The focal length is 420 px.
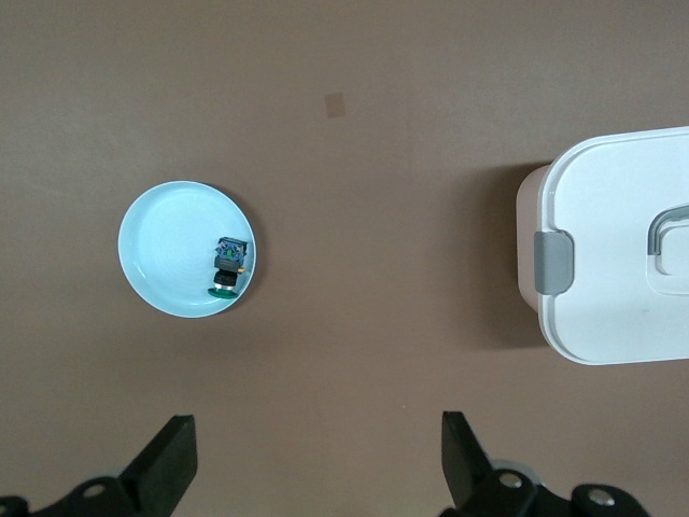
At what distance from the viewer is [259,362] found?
603mm

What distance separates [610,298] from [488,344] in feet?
0.656

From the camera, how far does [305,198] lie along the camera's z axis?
561 millimetres

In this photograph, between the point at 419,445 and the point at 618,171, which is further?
the point at 419,445

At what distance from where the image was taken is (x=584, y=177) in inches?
15.73

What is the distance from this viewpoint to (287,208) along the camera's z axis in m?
0.564

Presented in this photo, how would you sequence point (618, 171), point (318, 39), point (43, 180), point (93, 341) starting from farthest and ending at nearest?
point (93, 341)
point (43, 180)
point (318, 39)
point (618, 171)

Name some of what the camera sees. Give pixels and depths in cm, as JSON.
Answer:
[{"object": "box", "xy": [624, 270], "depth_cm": 41.9}]

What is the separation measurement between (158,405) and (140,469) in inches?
22.51

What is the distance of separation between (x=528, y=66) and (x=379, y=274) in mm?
329

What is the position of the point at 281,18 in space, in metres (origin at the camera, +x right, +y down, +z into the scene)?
(-0.084, -0.308, 0.522)

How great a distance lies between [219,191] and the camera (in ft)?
1.764

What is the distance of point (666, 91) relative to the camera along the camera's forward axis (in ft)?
1.744

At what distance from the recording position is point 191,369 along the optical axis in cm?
60.7

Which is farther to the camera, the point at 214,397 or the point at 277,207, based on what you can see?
the point at 214,397

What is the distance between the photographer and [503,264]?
1.884 ft

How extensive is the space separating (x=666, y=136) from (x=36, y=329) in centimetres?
81.0

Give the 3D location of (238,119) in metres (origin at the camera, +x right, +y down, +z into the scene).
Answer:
(-0.143, -0.188, 0.544)
